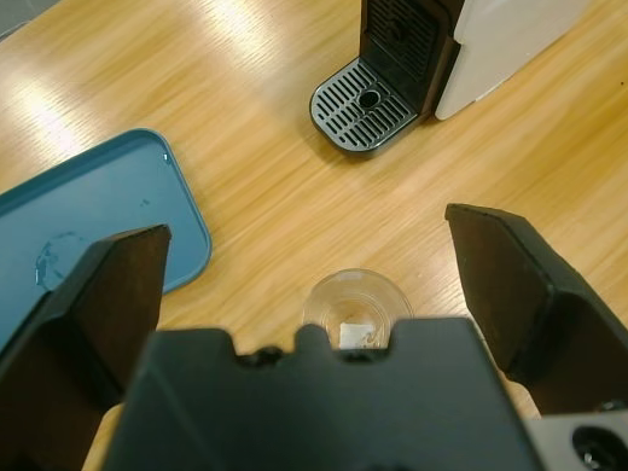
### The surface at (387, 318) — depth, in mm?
297

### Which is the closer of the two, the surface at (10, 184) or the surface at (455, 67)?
surface at (455, 67)

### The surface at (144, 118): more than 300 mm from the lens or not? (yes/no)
yes

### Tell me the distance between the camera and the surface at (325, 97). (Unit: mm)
336

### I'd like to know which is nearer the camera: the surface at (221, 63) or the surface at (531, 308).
surface at (531, 308)

